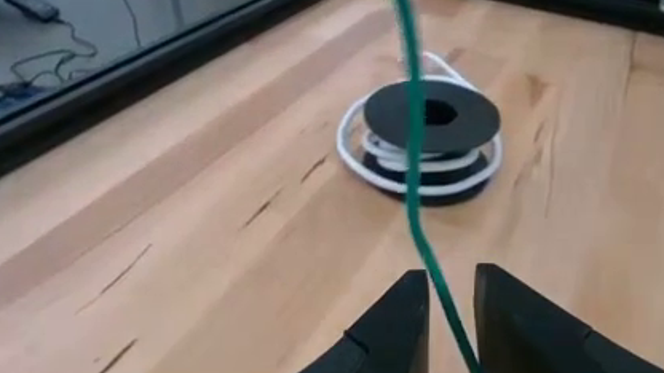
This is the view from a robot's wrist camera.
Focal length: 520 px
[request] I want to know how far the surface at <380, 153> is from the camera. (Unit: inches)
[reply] The surface at <380, 153> sits about 9.7 inches away.
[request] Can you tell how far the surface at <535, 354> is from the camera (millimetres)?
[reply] The camera is 65 millimetres from the surface at <535, 354>.
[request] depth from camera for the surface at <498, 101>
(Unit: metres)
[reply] It's 0.329 metres away.
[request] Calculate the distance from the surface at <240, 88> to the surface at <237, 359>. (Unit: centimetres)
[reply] approx 20.1 centimetres
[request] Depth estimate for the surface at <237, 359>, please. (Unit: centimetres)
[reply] I'd estimate 18.6 centimetres.
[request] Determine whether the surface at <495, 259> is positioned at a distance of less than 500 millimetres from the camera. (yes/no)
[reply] Yes.
